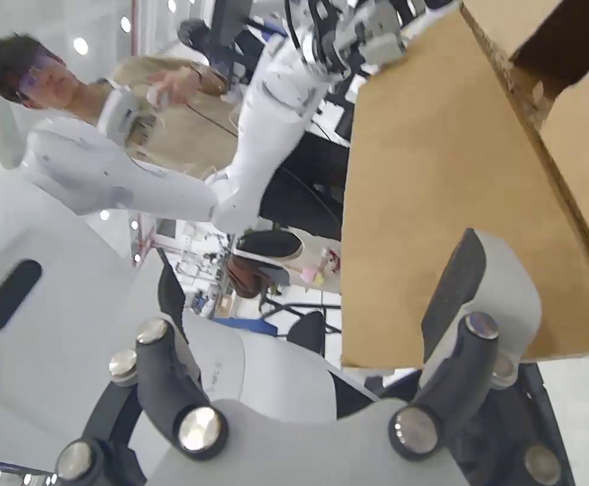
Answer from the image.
Estimate the camera's range to the spot at (405, 441). Measure in centimetres. Use a full sentence.
From the viewpoint of this photo, the spot at (405, 441) is 6.0 centimeters away.
Would you say the spot at (479, 371) lies more than 13 centimeters from where the camera is? Write 1 for yes and 0 for no.
0
What is the distance between the camera and the spot at (25, 88)? Measure in centimetres. Use a full sentence.
From where the picture was taken, the spot at (25, 88) is about 72.1 centimeters away.
What's the distance to the spot at (327, 485) from the camera position? Measure in centimetres. Use a full sentence.
The distance between the lens and the spot at (327, 485) is 6.2 centimeters.
Checking: how far is the spot at (457, 399) from my camera right now? Measure in centimetres. Use a full sentence.
Looking through the camera, the spot at (457, 399) is about 6.1 centimeters away.
So how far away from us is the spot at (482, 324) in this picture? Measure in centimetres. Use a full sentence.
The depth of the spot at (482, 324) is 6.7 centimeters.
